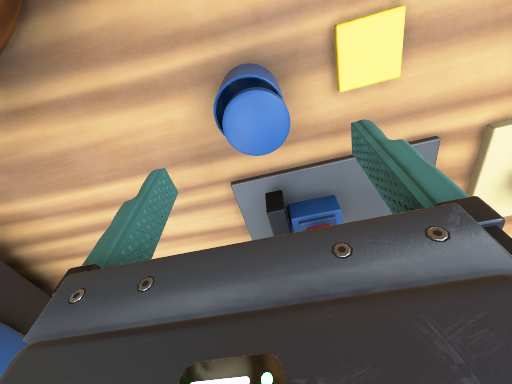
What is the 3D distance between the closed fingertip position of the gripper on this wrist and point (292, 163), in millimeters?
128

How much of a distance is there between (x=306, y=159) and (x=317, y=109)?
5.4 cm

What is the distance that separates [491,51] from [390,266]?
0.27 metres

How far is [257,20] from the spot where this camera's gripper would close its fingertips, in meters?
0.12

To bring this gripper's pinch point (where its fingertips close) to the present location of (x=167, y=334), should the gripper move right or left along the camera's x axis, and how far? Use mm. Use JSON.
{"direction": "left", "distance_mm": 19}

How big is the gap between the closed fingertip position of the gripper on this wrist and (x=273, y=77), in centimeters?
9.6

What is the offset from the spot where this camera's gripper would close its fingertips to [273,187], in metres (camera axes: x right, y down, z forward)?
(0.019, 0.014, 0.130)

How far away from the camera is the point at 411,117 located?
0.24 m

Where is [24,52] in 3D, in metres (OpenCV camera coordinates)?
(-0.191, -0.115, 0.207)

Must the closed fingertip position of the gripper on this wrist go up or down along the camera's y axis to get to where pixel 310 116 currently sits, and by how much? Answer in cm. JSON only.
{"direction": "up", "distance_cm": 5.4}

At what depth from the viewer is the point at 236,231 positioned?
334 millimetres

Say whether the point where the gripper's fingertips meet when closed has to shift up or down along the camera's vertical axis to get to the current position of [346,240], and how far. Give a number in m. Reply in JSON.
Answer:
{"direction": "down", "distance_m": 0.031}

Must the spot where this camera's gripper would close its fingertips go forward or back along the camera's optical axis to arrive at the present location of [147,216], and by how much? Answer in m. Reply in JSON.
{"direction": "back", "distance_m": 0.026}

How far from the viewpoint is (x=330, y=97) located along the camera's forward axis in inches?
9.12

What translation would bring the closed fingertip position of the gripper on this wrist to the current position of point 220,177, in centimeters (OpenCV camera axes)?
(-4.1, 0.3, 13.1)

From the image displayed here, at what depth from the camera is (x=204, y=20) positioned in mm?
196

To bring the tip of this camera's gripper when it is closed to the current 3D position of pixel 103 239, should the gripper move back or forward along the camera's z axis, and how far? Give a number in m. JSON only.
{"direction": "back", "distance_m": 0.043}

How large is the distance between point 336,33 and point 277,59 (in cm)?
4.9

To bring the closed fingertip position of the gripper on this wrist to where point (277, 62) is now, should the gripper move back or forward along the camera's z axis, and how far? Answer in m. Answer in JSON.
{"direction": "forward", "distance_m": 0.062}

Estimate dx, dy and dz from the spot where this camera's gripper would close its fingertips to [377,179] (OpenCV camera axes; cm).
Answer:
(5.4, 1.3, -3.8)
